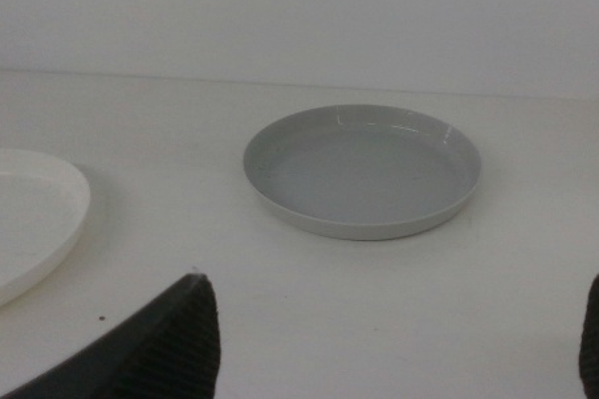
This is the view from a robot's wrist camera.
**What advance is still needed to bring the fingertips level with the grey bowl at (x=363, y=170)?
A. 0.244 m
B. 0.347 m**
B

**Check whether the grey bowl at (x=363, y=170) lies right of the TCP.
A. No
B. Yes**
A

